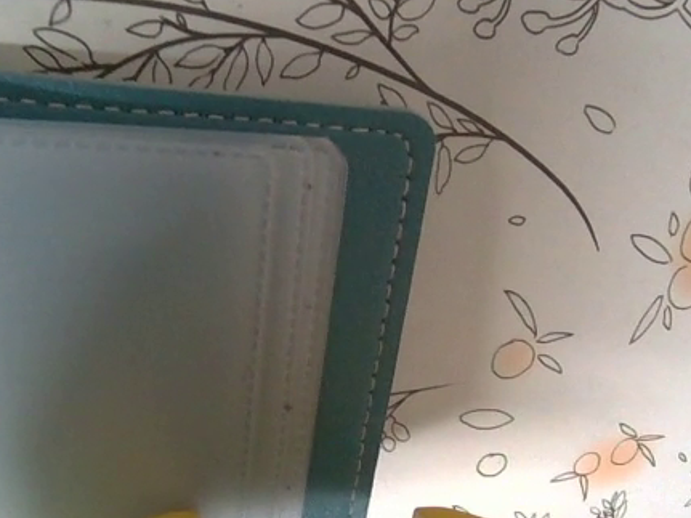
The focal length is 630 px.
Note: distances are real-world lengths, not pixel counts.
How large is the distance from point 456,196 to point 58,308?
5.9 cm

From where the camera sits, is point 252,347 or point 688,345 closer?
point 252,347

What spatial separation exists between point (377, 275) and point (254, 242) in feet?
0.063

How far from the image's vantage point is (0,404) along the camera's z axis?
0.082m

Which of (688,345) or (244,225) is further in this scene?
(688,345)

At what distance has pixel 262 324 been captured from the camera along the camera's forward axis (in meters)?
0.089

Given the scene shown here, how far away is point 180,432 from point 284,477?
20mm

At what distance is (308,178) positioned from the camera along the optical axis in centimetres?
8.4

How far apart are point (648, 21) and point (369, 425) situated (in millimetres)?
75

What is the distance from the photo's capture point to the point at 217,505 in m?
0.098

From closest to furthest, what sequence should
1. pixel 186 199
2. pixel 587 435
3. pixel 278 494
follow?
pixel 186 199
pixel 278 494
pixel 587 435

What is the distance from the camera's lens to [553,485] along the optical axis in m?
0.127

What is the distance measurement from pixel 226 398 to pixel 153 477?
1.7 centimetres

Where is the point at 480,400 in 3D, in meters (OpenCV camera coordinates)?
(0.024, 0.025, 0.112)

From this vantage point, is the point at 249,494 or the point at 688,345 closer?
the point at 249,494

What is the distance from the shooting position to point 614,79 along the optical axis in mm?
100

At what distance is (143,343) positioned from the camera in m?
0.085

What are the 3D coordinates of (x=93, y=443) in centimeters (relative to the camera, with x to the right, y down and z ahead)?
(-3.7, 2.7, 8.8)

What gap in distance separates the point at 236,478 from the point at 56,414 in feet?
0.098

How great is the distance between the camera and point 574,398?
12.0cm

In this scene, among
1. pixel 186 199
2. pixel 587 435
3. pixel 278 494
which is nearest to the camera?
pixel 186 199

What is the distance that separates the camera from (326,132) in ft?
0.272

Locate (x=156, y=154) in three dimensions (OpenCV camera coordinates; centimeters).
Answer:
(-2.4, -1.3, 7.7)
